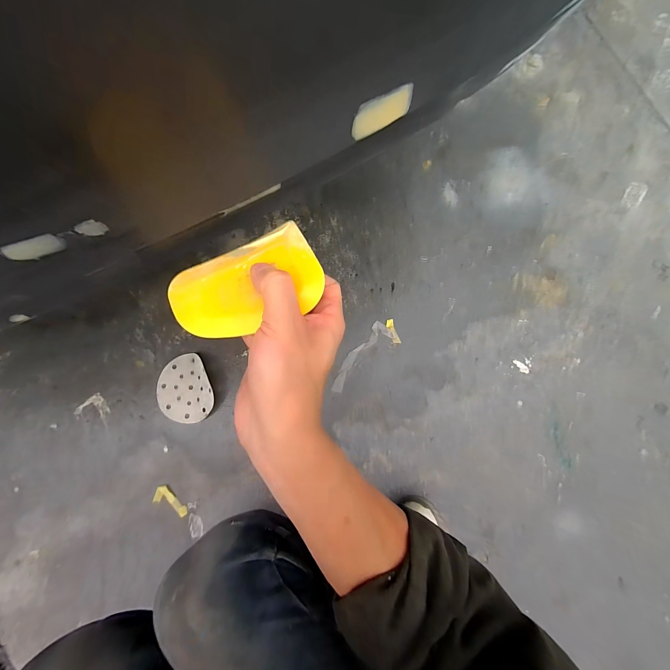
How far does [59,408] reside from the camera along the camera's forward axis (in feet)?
2.023

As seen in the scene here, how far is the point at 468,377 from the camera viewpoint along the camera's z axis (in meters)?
0.585

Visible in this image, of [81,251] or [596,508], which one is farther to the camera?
[596,508]

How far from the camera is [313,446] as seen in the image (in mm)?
169

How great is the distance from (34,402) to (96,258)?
71.6 cm

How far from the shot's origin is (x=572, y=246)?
61.6 cm

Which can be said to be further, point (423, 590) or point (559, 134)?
point (559, 134)

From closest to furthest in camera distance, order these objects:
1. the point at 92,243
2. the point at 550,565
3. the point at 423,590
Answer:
the point at 92,243 → the point at 423,590 → the point at 550,565

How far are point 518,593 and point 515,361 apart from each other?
413 mm

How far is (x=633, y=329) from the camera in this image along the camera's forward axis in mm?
582

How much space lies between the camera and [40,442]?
0.608 meters

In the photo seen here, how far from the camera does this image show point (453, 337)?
601mm

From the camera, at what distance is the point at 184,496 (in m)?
0.570

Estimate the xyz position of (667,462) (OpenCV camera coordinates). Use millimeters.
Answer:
(625, 241, 529)

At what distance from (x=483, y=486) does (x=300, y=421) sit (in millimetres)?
553

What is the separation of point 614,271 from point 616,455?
376 millimetres

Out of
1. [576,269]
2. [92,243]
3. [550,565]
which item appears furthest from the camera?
[576,269]

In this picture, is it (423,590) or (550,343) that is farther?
(550,343)

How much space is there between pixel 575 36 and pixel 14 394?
1.562 m

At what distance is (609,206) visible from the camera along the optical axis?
0.618 metres

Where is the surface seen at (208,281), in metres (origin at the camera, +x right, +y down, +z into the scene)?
(-0.087, -0.037, 0.192)

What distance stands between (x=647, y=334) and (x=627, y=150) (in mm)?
418

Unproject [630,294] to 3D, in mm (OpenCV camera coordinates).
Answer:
(627, -86, 596)
